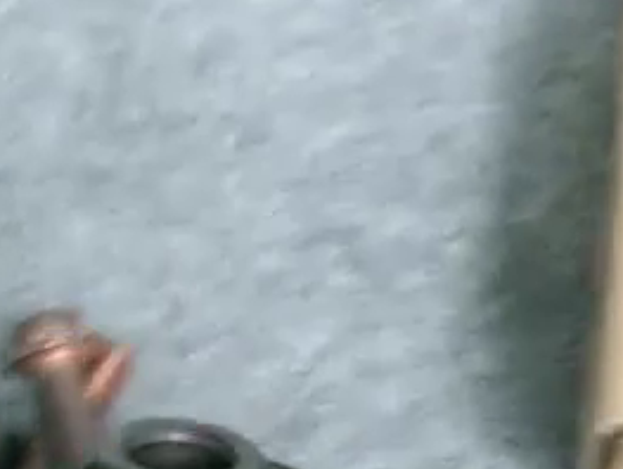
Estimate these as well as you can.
**Point (105, 72) — depth?
1: 28 cm
2: 18 cm**
1: 28 cm

**I'd like the distance from the camera to point (150, 164).
1: 26 cm
2: 18 cm**
1: 26 cm

**Looking at this photo, is point (302, 221) or point (451, 448) farther from where the picture was taken?
1: point (302, 221)
2: point (451, 448)**
1: point (302, 221)

**Estimate how far from the lens point (553, 174) is.
1: 25 cm
2: 12 cm
3: 6 cm
4: 51 cm**
1: 25 cm

**distance from point (553, 174) to point (534, 458)?
1: 7 cm
2: 12 cm
3: 20 cm**
1: 7 cm

**What's the distance from my viewpoint to point (534, 458)?
1: 21 cm
2: 31 cm**
1: 21 cm

**So how far is point (150, 164) from point (429, 330)?
1: 12 cm
2: 8 cm**
2: 8 cm

